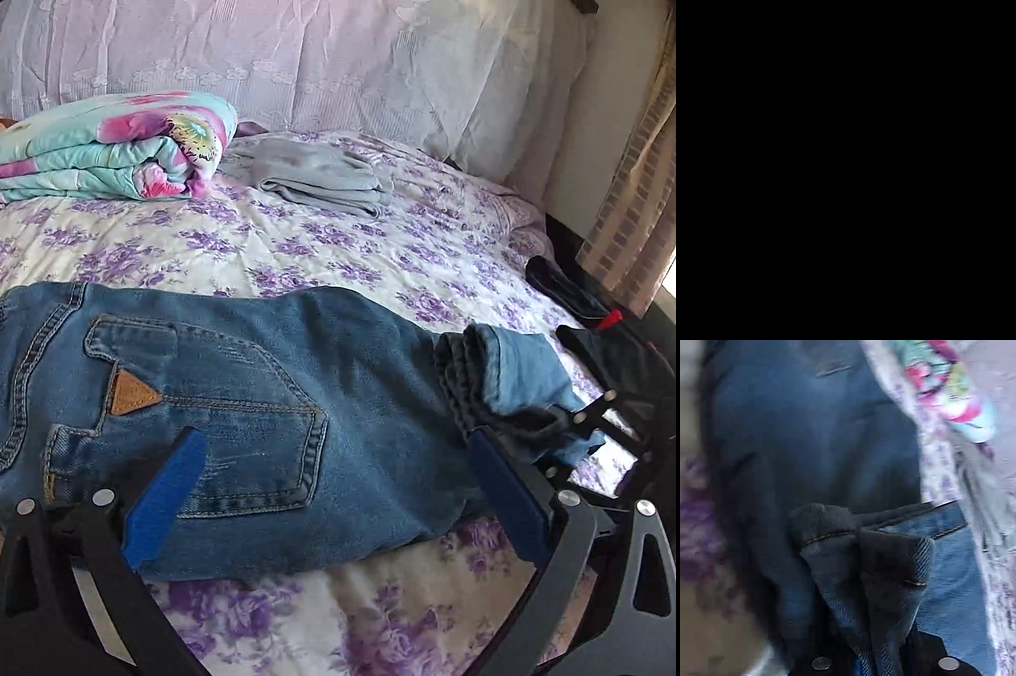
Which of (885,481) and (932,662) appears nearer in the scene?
(932,662)

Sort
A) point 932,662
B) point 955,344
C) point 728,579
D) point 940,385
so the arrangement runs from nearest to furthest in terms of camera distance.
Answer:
point 932,662, point 728,579, point 940,385, point 955,344

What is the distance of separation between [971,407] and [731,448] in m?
0.533

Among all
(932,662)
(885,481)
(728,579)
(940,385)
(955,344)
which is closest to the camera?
(932,662)

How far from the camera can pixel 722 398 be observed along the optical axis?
115mm

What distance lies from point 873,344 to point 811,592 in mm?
403

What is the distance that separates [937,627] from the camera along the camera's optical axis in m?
0.136

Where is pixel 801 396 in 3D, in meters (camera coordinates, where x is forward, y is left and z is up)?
(0.148, 0.030, 0.069)

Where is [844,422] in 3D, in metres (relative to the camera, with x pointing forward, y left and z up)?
(0.179, 0.004, 0.061)

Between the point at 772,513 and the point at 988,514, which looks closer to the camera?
the point at 772,513

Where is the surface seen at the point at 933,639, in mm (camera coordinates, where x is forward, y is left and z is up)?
(82, -31, -48)

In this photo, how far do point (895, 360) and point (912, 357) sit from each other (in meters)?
0.046

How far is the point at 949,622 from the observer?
5.40 inches

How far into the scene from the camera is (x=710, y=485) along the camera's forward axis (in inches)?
3.88

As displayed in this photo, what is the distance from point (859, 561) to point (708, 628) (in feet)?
0.208

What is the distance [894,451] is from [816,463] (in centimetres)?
7.4

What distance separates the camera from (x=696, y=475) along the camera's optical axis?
95mm

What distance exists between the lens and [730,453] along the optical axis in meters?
0.112

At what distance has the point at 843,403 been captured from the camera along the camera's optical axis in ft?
0.608

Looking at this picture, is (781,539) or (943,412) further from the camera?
(943,412)

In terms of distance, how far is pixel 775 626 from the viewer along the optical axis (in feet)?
0.318

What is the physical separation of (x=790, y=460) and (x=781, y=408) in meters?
0.033

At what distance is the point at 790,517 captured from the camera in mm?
111
